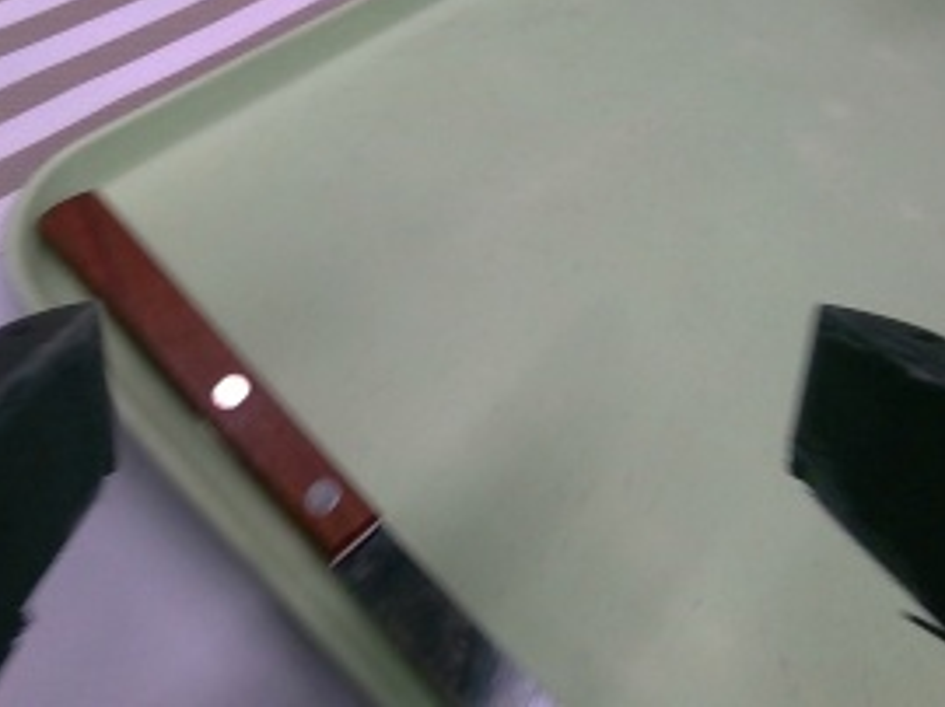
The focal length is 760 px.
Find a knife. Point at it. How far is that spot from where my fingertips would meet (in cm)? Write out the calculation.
Where the fingertips would meet: pixel (450, 337), depth ≈ 11.4 cm
Knife: pixel (432, 631), depth ≈ 13.7 cm
Forward = object depth − fingertip depth = 13.7 − 11.4 = 2.3 cm
Right of the fingertips ≈ -0.1 cm
Down from the fingertips ≈ 5.5 cm
Straight-line distance = √(forward² + right² + down²) = √(2.3² + (-0.1)² + 5.5²) = 6.0 cm
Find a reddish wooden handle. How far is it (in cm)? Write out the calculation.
Pixel: (229, 393)
Edges: (184, 392), (231, 350)
Span in pixels = √((231 − 184)² + (392 − 350)²) = 63 px
Physical span ≈ 1.3 cm
Depth = focal length × physical span ÷ span in pixels = 760 × 1.3 ÷ 63 = 15.7 cm
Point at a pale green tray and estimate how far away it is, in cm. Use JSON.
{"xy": [733, 103], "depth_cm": 24.0}
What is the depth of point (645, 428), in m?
0.168
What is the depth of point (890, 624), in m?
0.150
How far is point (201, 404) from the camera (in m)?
0.155
